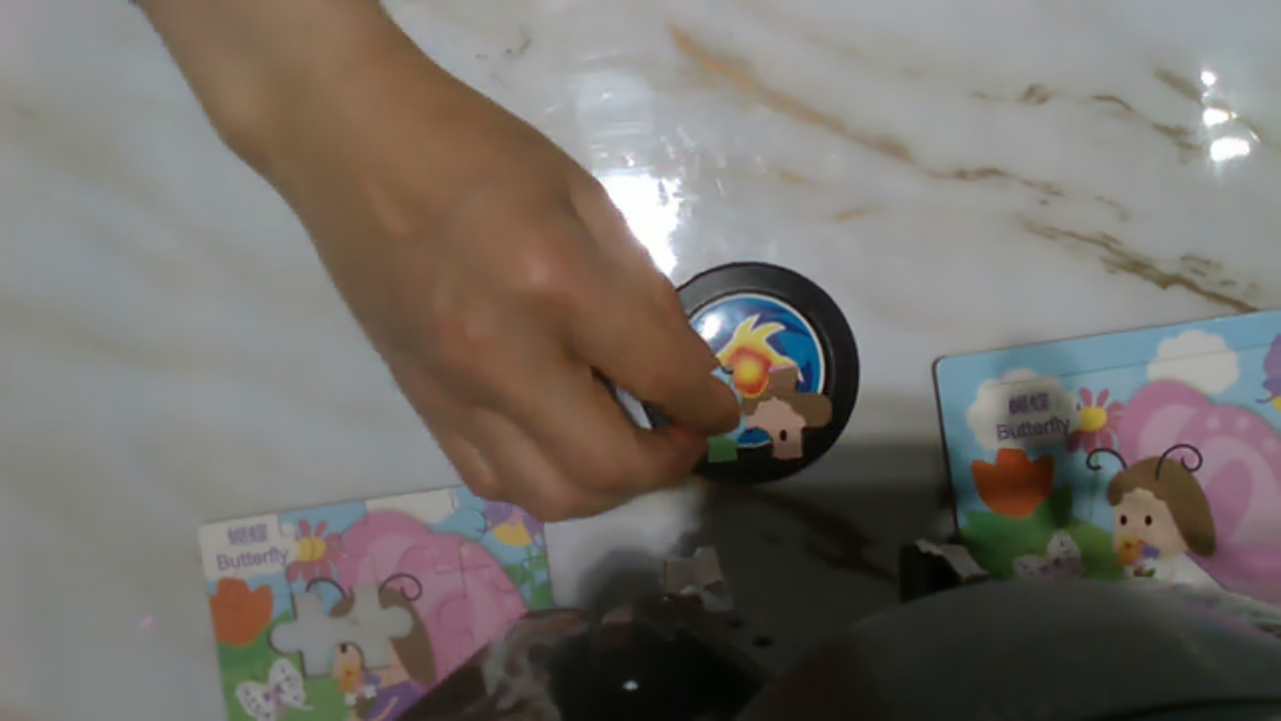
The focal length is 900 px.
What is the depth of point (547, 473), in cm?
23.5
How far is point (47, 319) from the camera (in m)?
0.33
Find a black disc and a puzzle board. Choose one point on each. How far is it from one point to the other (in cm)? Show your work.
Black disc: pixel (767, 319), depth ≈ 29.4 cm
Puzzle board: pixel (367, 589), depth ≈ 32.5 cm
Gap in the image plane ≈ 16.9 cm
Depth gap = 32.5 − 29.4 = 3.1 cm
Straight-line distance = √(gap in the image plane² + depth gap²) = √(16.9² + 3.1²) = 17.2 cm
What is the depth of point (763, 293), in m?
0.29
